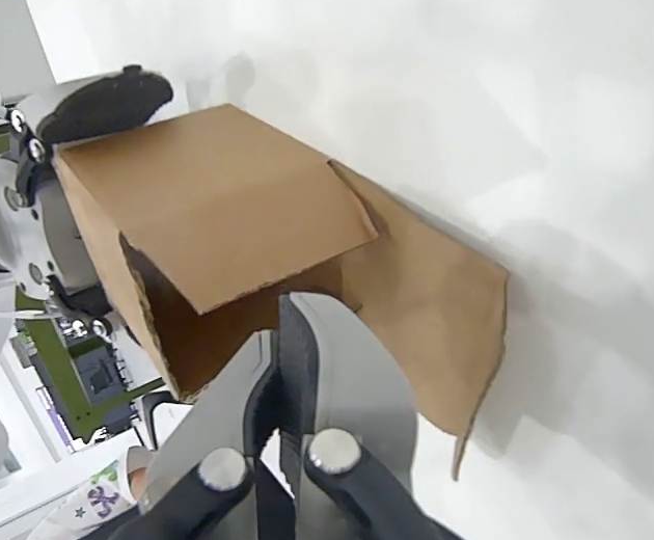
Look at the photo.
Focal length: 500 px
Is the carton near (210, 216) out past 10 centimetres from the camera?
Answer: yes
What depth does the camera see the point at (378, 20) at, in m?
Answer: approximately 0.134 metres
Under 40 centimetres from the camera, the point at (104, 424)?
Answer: no
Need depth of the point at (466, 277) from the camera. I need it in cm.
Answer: approximately 13.6 centimetres
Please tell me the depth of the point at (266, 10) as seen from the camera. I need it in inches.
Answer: approximately 6.9 inches
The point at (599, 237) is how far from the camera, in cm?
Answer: approximately 10.4 centimetres
